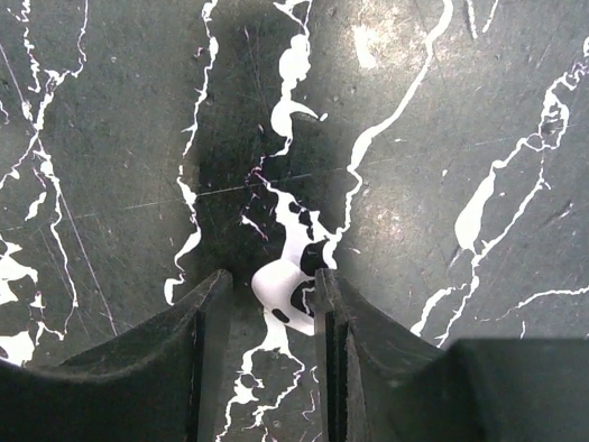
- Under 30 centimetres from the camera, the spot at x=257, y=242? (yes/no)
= Yes
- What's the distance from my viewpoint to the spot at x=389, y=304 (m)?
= 0.157
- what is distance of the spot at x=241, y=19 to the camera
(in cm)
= 12.1
